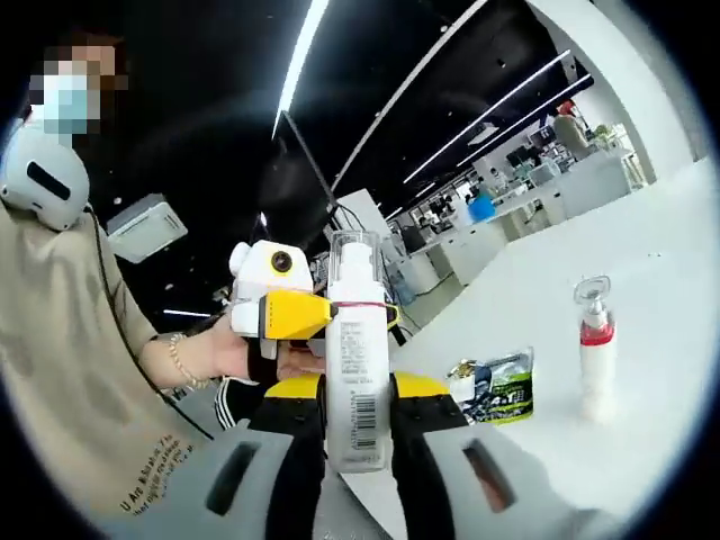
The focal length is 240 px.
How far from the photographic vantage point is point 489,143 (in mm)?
4337

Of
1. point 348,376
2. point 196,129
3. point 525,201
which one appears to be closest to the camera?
point 348,376

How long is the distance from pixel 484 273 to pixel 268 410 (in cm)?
95.9

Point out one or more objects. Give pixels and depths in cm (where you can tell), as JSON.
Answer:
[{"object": "red-collared bottle", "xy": [595, 359]}, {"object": "white bottle", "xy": [359, 354], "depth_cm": 10.3}, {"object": "bench", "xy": [675, 371]}]

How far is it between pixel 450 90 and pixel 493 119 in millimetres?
1949

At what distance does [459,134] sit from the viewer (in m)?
4.058

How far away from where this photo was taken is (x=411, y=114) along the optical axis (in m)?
3.044

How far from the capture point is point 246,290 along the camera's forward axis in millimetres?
193

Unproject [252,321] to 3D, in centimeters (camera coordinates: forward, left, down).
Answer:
(13.1, 6.4, 3.2)

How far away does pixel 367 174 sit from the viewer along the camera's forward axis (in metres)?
4.592

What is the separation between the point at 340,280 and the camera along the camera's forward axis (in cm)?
12.0

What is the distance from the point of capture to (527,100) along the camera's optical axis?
3082 millimetres

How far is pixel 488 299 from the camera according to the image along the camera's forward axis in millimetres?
622

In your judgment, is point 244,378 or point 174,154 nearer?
point 244,378

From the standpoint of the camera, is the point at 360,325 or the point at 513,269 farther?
the point at 513,269

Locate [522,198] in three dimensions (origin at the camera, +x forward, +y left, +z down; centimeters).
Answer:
(224.3, -196.4, -84.2)

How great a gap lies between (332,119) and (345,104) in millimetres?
286

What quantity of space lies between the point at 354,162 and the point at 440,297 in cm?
271.2
